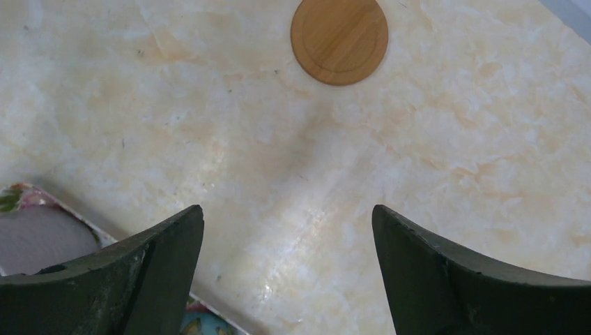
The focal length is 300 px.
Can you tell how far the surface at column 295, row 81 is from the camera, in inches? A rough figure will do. 11
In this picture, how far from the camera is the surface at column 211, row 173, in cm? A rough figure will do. 29
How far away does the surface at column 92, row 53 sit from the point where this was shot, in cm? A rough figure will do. 27
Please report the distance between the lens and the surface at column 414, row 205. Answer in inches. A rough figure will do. 12
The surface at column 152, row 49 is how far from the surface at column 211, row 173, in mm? 125
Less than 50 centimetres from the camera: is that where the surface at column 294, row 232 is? Yes.
